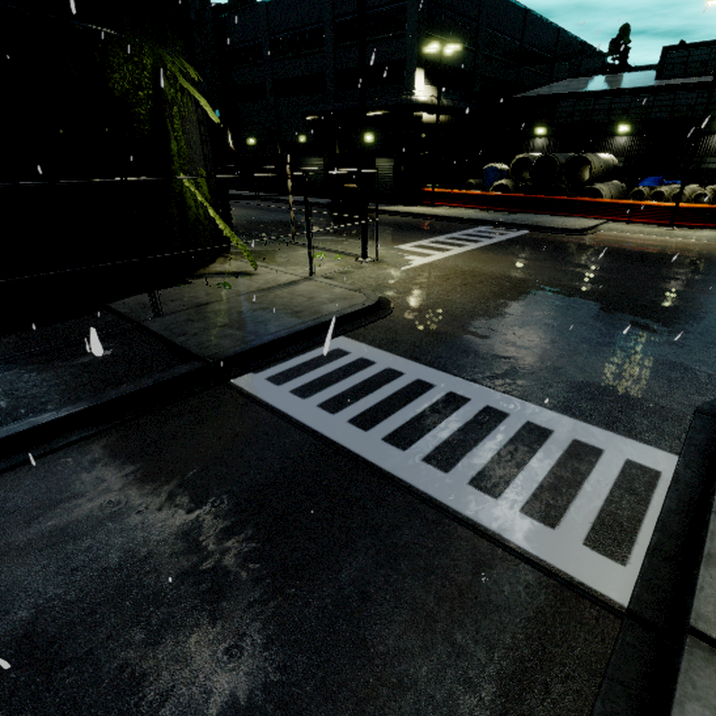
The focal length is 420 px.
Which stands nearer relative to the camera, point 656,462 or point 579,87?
point 656,462

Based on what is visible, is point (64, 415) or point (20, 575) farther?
point (64, 415)

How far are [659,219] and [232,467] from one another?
27081 mm

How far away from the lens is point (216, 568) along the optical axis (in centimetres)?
418

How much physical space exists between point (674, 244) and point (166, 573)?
23746 mm

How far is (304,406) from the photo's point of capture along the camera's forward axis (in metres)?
6.89

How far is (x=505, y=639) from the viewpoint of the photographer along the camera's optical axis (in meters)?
3.44

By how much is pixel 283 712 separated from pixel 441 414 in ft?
14.3

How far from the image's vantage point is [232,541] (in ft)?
14.7

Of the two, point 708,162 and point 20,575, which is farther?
point 708,162

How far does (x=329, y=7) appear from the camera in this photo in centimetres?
3235

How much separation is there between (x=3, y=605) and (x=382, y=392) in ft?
17.2

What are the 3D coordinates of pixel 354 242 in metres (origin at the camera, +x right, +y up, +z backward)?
(-0.12, 5.22, -19.28)

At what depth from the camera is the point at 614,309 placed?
1097 cm

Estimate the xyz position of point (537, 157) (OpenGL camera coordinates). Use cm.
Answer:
(1206, 1335, -2781)

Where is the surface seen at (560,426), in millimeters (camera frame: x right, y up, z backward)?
(3110, -1047, -6217)

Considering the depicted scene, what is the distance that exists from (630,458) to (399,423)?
3.21 m

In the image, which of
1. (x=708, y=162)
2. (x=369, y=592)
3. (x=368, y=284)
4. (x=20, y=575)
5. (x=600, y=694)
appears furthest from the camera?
(x=708, y=162)

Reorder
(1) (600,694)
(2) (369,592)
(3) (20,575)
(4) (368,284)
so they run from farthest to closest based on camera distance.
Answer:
(4) (368,284)
(3) (20,575)
(2) (369,592)
(1) (600,694)

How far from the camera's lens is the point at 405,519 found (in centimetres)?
467

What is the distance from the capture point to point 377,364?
324 inches

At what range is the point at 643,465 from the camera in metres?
5.36

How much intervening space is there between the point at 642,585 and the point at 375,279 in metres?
11.0
